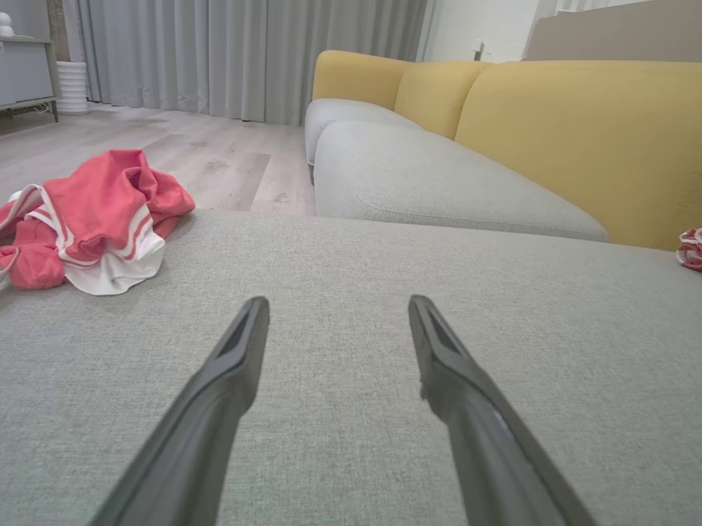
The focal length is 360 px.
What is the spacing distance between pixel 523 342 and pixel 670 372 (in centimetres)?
11.1

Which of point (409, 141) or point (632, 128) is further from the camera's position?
point (409, 141)

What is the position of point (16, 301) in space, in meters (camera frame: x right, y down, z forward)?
(-0.228, 0.026, 0.227)

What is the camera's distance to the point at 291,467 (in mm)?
161

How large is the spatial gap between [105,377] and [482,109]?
158.5 centimetres

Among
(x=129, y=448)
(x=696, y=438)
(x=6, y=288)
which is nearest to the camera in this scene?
(x=129, y=448)

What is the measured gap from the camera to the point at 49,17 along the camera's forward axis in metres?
2.448

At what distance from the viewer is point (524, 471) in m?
0.057

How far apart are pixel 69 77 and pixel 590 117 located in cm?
325.5

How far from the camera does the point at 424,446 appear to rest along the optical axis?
0.590ft

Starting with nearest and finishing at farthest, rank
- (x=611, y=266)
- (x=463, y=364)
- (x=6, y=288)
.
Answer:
(x=463, y=364) → (x=6, y=288) → (x=611, y=266)

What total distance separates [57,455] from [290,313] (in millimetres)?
147

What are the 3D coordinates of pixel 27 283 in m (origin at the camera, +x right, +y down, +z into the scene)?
(-0.226, 0.014, 0.234)

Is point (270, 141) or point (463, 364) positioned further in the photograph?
point (270, 141)

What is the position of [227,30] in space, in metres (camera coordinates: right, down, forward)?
(-1.108, -2.087, 3.201)

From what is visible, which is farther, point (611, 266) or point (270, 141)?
point (270, 141)

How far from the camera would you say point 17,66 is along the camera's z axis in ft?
6.360

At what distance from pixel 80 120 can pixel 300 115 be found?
1.882m

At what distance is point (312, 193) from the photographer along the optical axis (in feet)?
5.740

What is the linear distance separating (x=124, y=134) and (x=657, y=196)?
8.900ft

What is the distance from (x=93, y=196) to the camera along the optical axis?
260 mm

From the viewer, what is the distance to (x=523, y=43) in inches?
70.38

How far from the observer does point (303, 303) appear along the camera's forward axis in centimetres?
26.5
